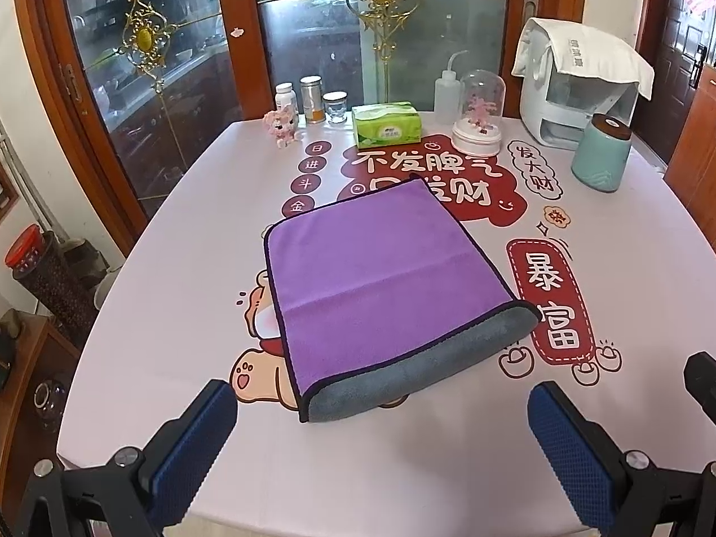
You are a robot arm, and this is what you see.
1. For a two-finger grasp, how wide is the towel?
Around 29.3 cm, I'd say.
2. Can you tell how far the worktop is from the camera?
The worktop sits about 30.4 cm away.
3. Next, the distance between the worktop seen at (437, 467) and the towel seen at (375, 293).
Roughly 22.3 cm in a straight line.
